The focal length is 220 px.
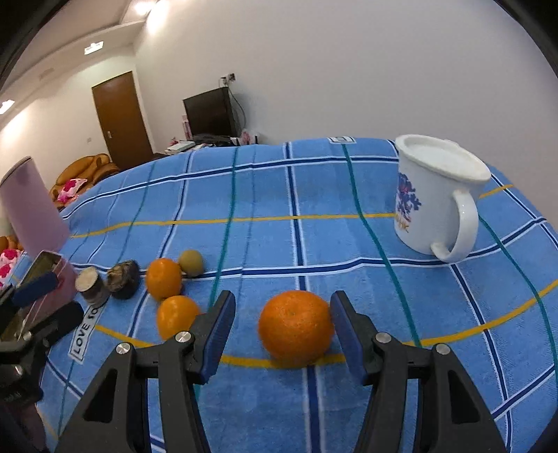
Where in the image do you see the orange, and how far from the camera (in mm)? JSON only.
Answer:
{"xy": [296, 329], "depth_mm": 110}

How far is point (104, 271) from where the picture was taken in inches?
8.14

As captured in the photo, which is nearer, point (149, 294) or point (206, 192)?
point (149, 294)

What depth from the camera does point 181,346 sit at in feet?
0.223

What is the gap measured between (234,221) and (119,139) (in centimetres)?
440.8

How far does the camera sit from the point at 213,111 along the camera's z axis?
59.84 inches

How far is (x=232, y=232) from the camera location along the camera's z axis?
0.758 feet

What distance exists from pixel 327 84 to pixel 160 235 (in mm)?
1202

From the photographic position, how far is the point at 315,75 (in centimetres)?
96.2

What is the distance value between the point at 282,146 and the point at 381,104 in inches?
37.06

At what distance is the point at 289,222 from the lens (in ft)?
0.771

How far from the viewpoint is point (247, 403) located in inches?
4.08

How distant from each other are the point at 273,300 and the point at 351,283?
0.069 metres

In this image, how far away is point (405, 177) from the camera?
0.158 m

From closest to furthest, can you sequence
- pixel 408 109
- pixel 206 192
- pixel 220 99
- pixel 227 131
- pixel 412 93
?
pixel 206 192, pixel 412 93, pixel 408 109, pixel 220 99, pixel 227 131

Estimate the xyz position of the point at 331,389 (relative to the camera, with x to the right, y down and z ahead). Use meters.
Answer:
(0.030, 0.091, 0.105)

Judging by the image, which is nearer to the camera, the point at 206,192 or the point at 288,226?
the point at 288,226

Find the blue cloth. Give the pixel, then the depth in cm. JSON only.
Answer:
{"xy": [314, 195], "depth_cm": 25.3}

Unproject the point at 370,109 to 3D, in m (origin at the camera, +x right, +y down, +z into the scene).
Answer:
(0.463, -0.684, 0.896)

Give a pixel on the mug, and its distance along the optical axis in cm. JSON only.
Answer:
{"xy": [432, 195], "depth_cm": 13.8}
